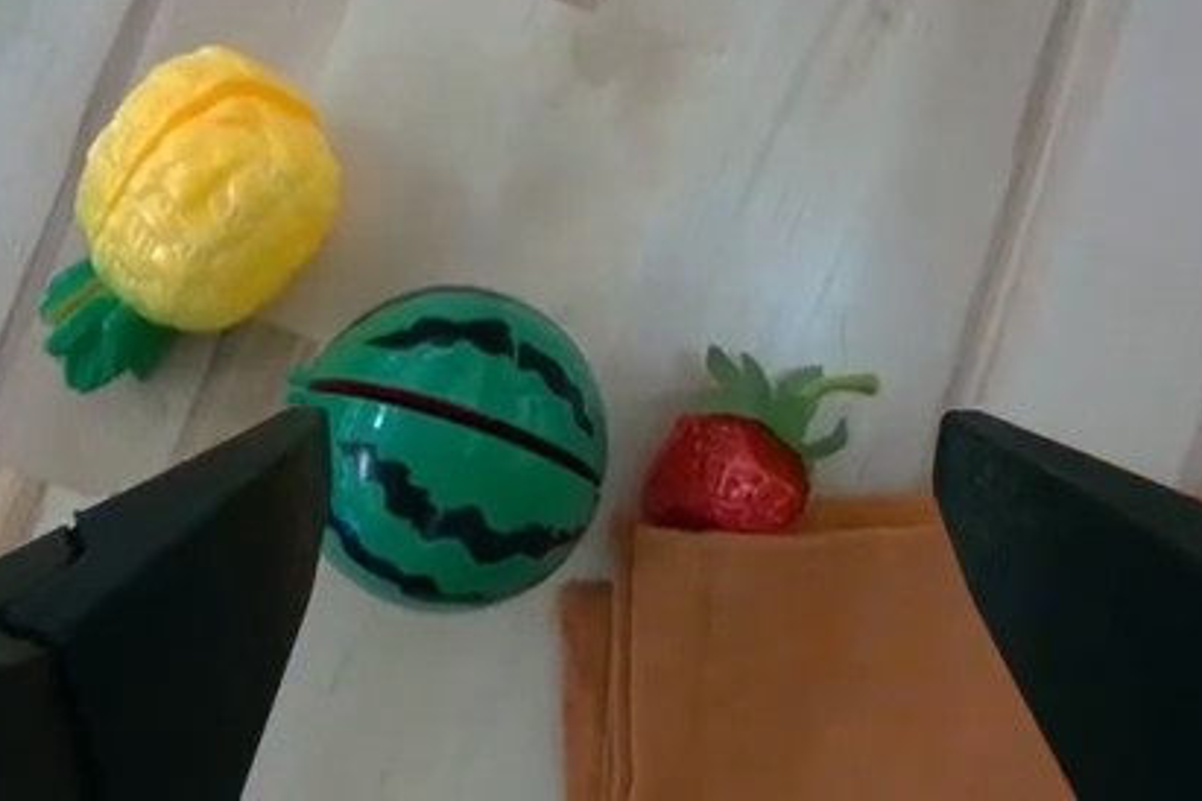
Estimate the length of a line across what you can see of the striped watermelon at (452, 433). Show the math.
Real size ≈ 5.9 cm
Edge pixels: (417, 289), (494, 602)
Apparent size = √((494 - 417)² + (602 - 289)²) = 322 px
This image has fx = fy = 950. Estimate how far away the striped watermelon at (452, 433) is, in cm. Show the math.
Distance from the camera = focal length · real size / apparent size = 950 · 5.9 / 322 = 17.4 cm
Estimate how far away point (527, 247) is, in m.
0.224
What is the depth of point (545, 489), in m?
0.170
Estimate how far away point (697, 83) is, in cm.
22.6
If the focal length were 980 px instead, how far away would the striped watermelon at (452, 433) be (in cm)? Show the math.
Distance from the camera = focal length · real size / apparent size = 980 · 5.9 / 322 = 18.0 cm
